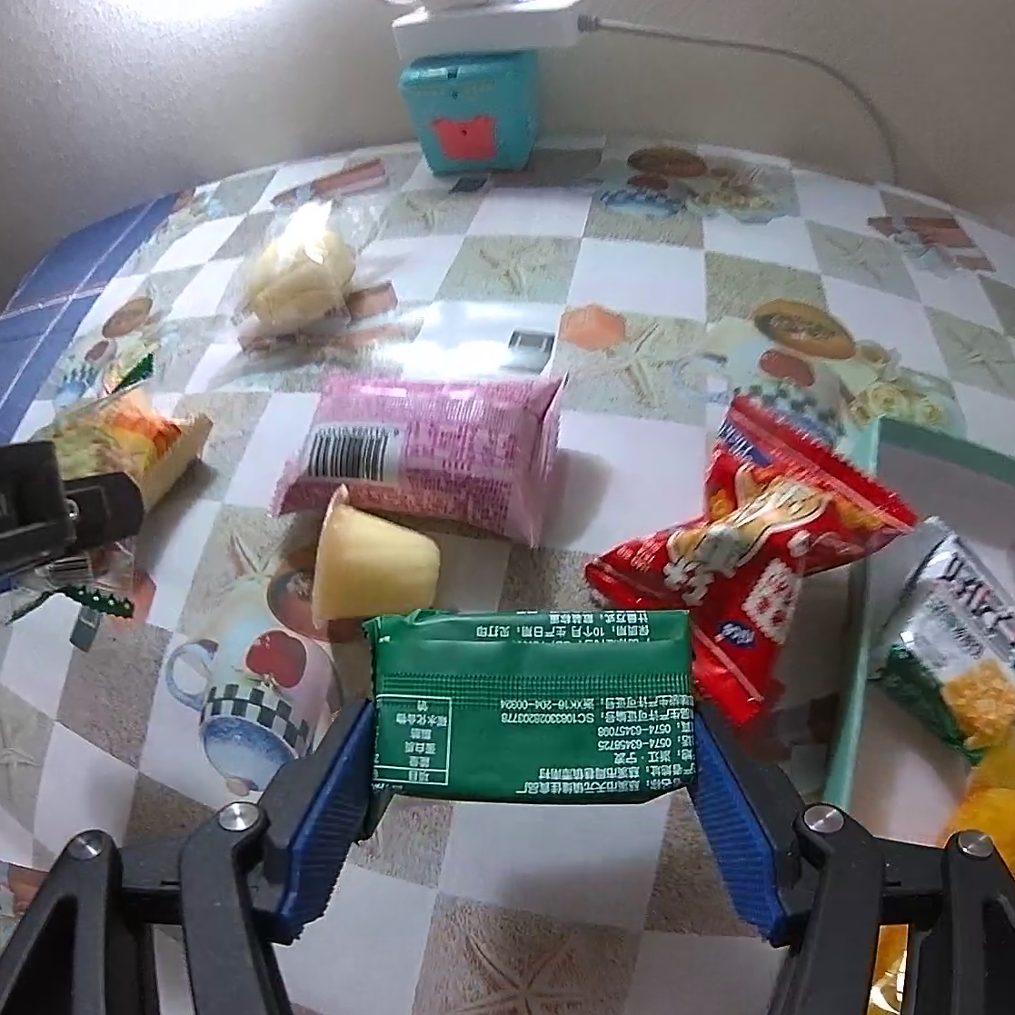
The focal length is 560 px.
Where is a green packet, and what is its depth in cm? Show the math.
Location: (532, 707)
Edges: (375, 706), (691, 706)
Size in the image = 691 - 375 = 316 px
Actual size ≈ 6.5 cm
Depth = focal length * actual size / size in the image = 560 * 6.5 / 316 = 11.5 cm
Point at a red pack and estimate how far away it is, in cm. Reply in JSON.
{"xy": [789, 511], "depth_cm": 14.1}
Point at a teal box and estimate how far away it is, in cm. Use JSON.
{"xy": [471, 104], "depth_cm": 26.0}
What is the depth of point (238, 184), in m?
0.36
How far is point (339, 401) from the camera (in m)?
0.19
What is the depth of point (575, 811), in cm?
16.2
